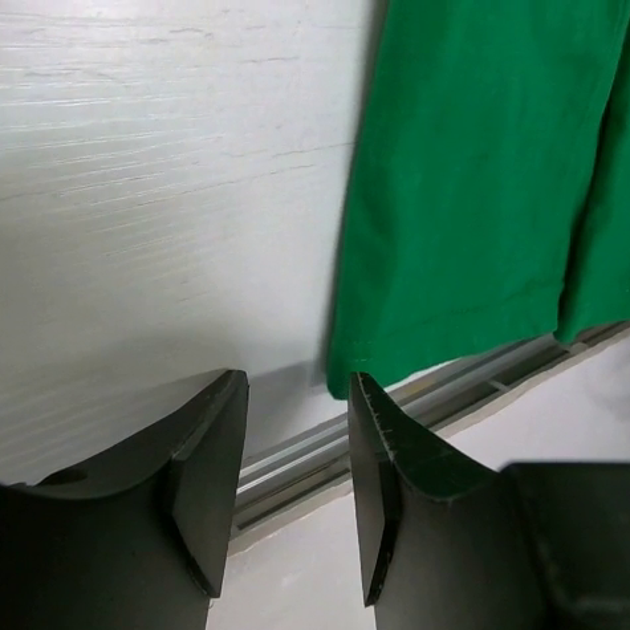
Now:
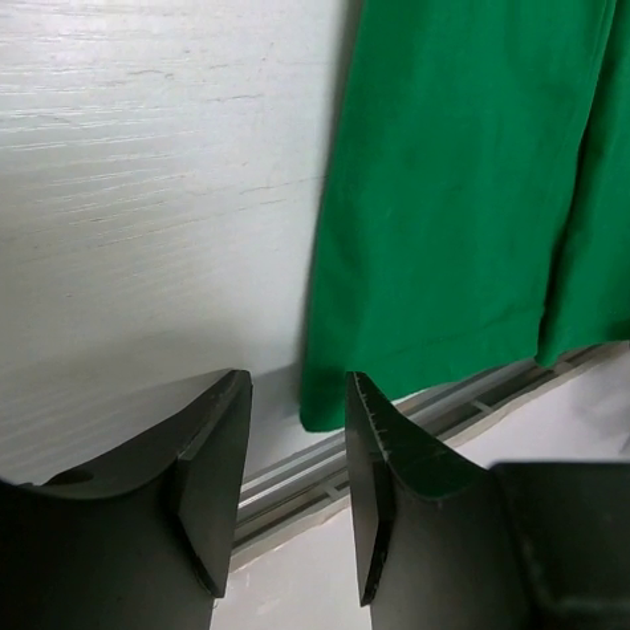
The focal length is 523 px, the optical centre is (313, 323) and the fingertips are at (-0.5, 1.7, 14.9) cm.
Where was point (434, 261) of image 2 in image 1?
[456, 234]
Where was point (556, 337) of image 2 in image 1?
[575, 313]
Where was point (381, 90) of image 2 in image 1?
[412, 55]
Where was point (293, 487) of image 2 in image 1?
[307, 465]
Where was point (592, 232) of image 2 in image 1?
[612, 207]
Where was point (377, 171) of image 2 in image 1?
[406, 138]
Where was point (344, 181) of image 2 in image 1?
[375, 145]
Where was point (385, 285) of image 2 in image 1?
[409, 256]
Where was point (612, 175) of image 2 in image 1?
out of view
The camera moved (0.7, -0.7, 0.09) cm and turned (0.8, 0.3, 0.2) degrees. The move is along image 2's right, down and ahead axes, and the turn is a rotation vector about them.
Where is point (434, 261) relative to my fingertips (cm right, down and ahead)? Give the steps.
In image 1: (456, 234)
Lens distortion: small
Without the rotation = (456, 234) rotated by (-0.8, -0.3, -0.2) degrees = (452, 241)
Shift in y = 241 - 261 = -20 px
Pixels from centre = 241 - 323 = -82 px
Depth = (focal length · move down - pixels from centre · move ahead) / shift = (523 · (-0.7) - (-82) · 0.09) / (-20) = (-366.1 - (-7.38)) / (-20) = -358.72 / (-20) = 17.9 cm
Right of the camera = (x - centre x) · depth / focal length = (434 - 313) · 17.9 / 523 = 4.1 cm
Down from the camera = (y - centre y) · depth / focal length = (261 - 323) · 17.9 / 523 = -2.1 cm
From the fingertips = (right, down, depth) - fingertips = (4.1, -2.1, 17.9) - (-0.5, 1.7, 14.9) = (4.6, -3.8, 3.0) cm
Between the fingers? no
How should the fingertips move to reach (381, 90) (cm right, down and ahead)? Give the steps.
In image 1: (412, 55)
Lens distortion: small
Without the rotation = (412, 55) rotated by (-0.8, -0.3, -0.2) degrees = (408, 64)
Shift in x = 408 - 381 = 27 px
Pixels from centre = 408 - 313 = 95 px
Depth = (focal length · move right - pixels from centre · move ahead) / shift = (523 · 0.7 - 95 · 0.09) / 27 = (366.1 - 8.55) / 27 = 357.55 / 27 = 13.2 cm
Right of the camera = (x - centre x) · depth / focal length = (381 - 313) · 13.2 / 523 = 1.7 cm
Down from the camera = (y - centre y) · depth / focal length = (90 - 323) · 13.2 / 523 = -5.9 cm
From the fingertips = (right, down, depth) - fingertips = (1.7, -5.9, 13.2) - (-0.5, 1.7, 14.9) = (2.2, -7.6, -1.7) cm
Between the fingers? no
